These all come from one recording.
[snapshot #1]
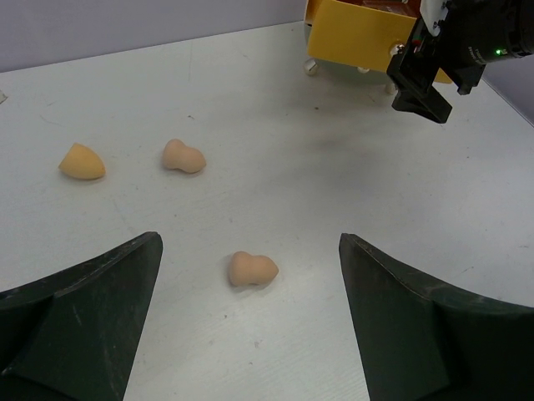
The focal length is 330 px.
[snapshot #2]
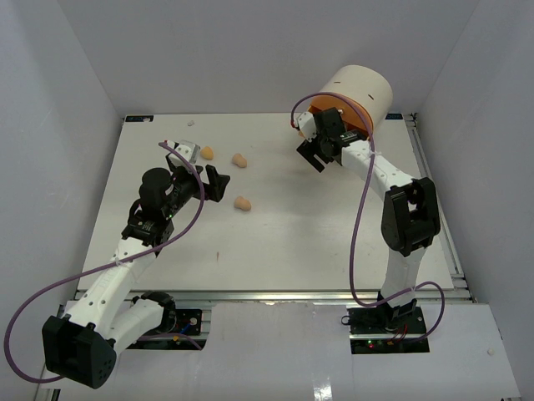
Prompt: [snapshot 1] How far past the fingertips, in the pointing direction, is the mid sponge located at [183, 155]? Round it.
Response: 9 in

